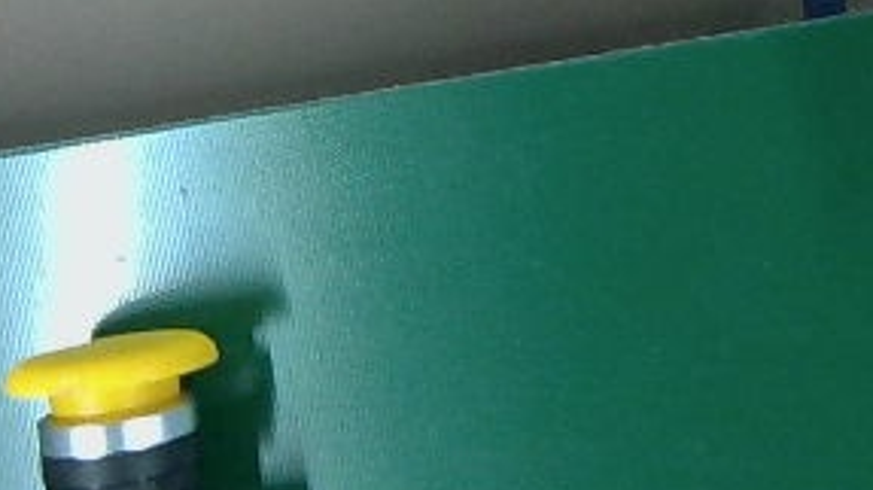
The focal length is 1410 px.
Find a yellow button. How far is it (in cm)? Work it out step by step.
Position in the image: (117, 378)
Endpoints: (15, 397), (218, 357)
Size in pixels = √((218 - 15)² + (397 - 357)²) = 207 px
Actual size ≈ 3.9 cm
Distance = focal length × actual size / size in pixels = 1410 × 3.9 / 207 = 26.6 cm
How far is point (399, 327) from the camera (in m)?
0.284
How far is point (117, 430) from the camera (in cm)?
27.2
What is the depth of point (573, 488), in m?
0.279
